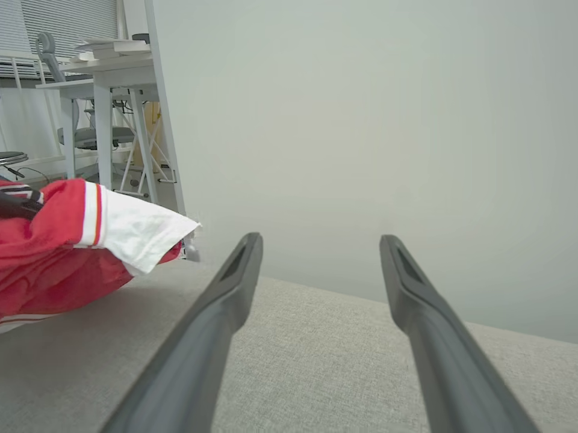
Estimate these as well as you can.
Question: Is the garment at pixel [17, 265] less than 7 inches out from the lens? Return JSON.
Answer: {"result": false}

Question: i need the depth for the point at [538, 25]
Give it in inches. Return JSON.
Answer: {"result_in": 14}

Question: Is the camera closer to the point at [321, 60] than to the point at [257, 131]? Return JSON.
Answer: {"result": true}

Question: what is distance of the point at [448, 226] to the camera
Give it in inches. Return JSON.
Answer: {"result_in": 20}

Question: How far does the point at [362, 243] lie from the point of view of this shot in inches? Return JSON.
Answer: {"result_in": 24}

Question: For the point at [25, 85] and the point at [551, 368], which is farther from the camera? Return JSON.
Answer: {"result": "point at [25, 85]"}

